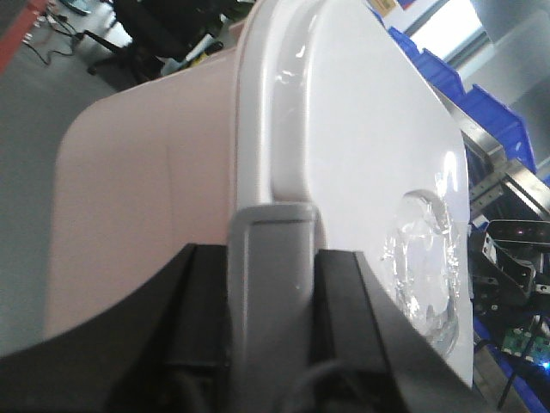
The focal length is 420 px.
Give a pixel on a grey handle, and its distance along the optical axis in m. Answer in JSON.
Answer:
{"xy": [271, 259], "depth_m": 0.099}

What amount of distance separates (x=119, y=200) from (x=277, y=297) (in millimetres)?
256

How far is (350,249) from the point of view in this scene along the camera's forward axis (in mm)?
165

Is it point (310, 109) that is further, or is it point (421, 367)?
point (310, 109)

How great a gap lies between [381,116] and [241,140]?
79 mm

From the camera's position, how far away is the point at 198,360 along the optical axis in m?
0.076

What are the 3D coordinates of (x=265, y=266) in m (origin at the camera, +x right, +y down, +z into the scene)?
(0.000, 0.018, 0.097)

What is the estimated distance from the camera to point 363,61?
21.3cm

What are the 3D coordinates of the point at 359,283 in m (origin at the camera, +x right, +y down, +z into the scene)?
(0.021, 0.021, 0.095)

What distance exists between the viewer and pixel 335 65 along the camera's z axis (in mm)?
207

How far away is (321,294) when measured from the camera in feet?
0.302

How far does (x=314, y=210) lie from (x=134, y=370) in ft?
0.296

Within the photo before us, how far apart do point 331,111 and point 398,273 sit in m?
0.084

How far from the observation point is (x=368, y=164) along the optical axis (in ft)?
0.650

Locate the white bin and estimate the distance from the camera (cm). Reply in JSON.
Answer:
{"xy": [146, 189], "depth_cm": 30.8}

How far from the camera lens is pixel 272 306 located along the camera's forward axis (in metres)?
0.093

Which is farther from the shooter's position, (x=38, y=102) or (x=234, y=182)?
(x=38, y=102)

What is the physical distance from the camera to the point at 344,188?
17.4 cm

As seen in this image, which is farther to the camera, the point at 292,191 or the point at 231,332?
the point at 292,191
